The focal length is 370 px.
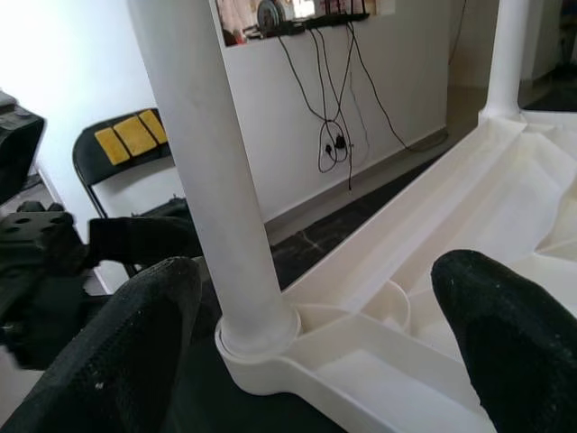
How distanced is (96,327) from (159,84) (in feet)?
0.492

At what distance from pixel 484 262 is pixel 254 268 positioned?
0.146 m

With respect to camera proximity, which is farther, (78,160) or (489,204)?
(78,160)

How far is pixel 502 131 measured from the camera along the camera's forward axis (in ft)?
1.349

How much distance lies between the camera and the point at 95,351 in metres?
0.062

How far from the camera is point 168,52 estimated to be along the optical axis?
0.176 meters

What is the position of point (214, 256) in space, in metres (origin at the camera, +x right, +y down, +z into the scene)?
(-0.043, 0.024, 0.214)

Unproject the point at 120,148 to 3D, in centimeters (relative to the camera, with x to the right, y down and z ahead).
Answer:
(-50.0, -20.2, 108.5)

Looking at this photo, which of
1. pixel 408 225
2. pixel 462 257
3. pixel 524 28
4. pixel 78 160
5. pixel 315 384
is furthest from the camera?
pixel 78 160

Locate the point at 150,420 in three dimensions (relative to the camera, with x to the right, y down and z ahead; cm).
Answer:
(-2.7, 4.0, 7.2)

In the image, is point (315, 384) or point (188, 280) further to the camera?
point (315, 384)

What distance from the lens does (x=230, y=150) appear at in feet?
0.658

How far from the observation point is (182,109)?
0.613ft

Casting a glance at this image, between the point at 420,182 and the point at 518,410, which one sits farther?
the point at 420,182

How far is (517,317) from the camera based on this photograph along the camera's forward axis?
70 mm

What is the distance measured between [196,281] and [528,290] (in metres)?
0.079

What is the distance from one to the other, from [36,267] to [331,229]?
0.768ft

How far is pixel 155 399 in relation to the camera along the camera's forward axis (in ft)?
0.239

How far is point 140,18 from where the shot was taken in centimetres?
17.2

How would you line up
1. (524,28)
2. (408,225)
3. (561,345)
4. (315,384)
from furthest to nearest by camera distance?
(524,28) → (408,225) → (315,384) → (561,345)

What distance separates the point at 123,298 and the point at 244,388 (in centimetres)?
16.1

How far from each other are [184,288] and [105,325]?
0.023 m

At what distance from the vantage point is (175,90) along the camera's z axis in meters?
0.184
